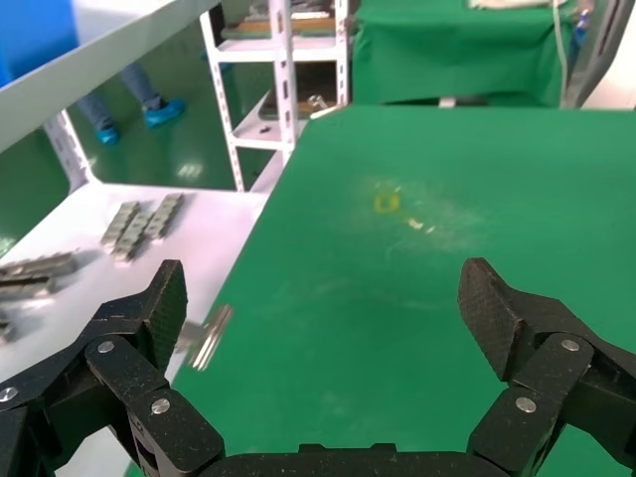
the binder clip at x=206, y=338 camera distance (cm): 42.2
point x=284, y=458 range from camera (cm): 7.1
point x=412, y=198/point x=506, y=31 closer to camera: point x=412, y=198
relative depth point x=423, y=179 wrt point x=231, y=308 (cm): 15.4
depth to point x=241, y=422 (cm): 35.6
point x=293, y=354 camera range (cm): 40.4
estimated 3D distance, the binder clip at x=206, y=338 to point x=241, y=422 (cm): 9.8
